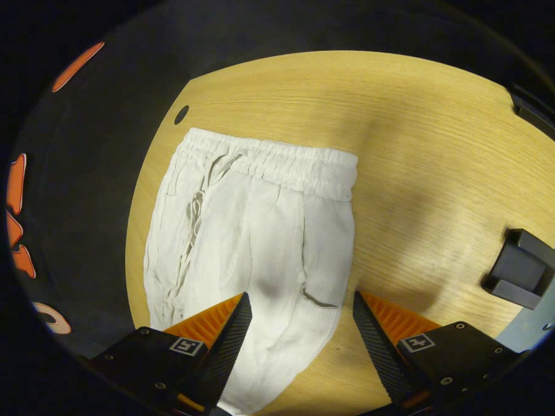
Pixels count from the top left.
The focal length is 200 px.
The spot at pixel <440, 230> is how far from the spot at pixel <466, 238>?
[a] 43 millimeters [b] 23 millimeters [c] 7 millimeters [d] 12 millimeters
b
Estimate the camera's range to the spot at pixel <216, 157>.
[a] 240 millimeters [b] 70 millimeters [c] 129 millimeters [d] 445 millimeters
a
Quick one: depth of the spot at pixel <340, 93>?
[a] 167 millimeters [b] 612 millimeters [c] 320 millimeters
a
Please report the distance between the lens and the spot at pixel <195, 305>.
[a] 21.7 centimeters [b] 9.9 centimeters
a
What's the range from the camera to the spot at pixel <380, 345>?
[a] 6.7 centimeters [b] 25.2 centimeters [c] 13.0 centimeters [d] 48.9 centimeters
a
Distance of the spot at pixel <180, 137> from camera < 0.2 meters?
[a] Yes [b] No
b
